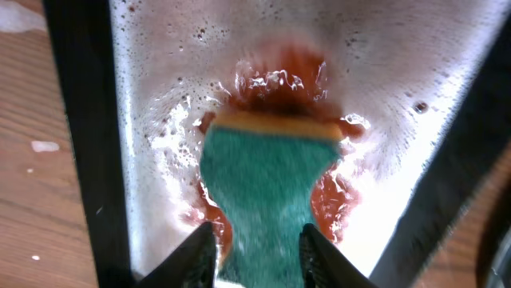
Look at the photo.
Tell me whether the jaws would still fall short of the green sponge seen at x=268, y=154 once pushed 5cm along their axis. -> No
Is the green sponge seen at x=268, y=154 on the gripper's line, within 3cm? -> Yes
